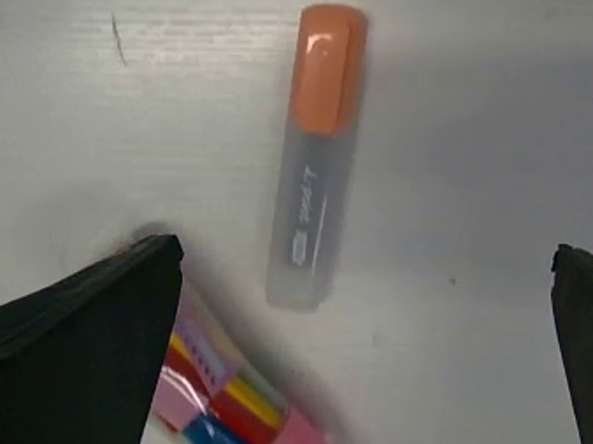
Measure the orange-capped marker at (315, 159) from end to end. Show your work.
True size ~ 12.2 cm
Opposite edges: (296, 308), (336, 5)
Size in pixels = sqrt((336 - 296)**2 + (308 - 5)**2) = 306 px
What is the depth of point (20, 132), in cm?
26.8
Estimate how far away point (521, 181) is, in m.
0.270
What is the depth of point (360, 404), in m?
0.293
